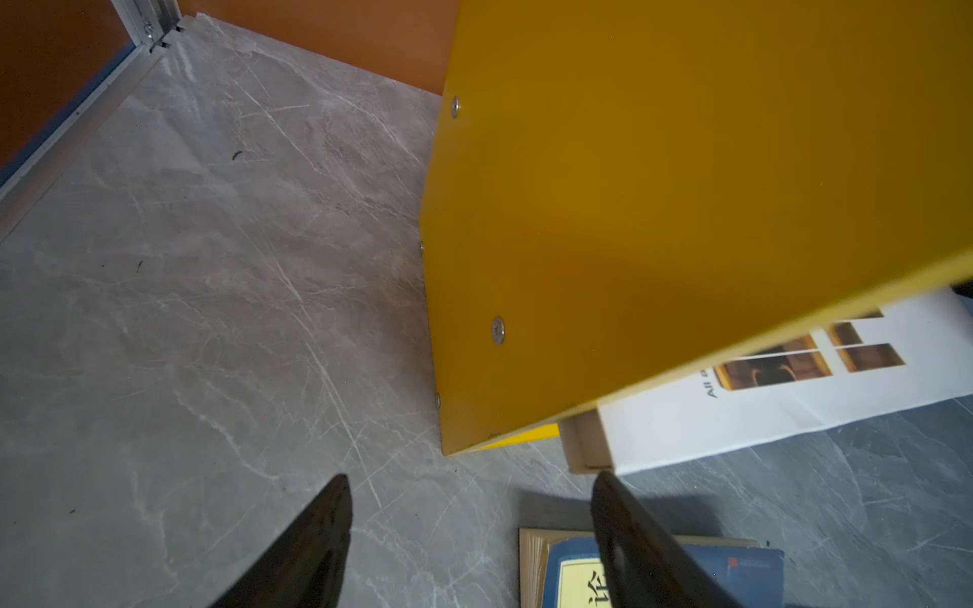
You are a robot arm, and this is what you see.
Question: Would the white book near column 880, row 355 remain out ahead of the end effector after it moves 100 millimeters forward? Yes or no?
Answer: no

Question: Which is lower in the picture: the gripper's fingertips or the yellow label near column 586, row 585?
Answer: the yellow label near column 586, row 585

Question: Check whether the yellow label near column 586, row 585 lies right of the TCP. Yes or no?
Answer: yes

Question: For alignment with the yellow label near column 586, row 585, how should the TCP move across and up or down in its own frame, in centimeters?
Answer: right: 7.2 centimeters; down: 15.8 centimeters

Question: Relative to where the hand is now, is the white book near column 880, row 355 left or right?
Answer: right

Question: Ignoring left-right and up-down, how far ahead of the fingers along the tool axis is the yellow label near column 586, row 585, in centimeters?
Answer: 5.3 centimeters

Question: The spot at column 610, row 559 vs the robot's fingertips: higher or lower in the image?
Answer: lower

